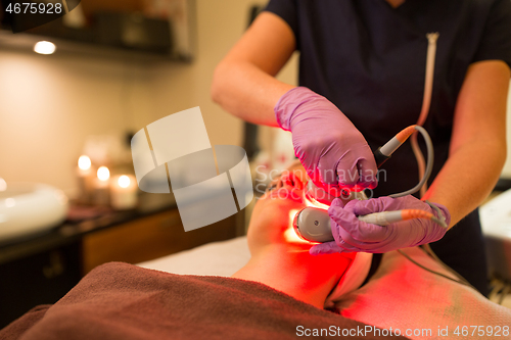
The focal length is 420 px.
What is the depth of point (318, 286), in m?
0.657
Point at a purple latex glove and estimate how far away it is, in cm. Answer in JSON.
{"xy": [379, 234], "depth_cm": 55.1}
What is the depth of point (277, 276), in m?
0.644
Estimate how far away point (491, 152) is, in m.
0.742
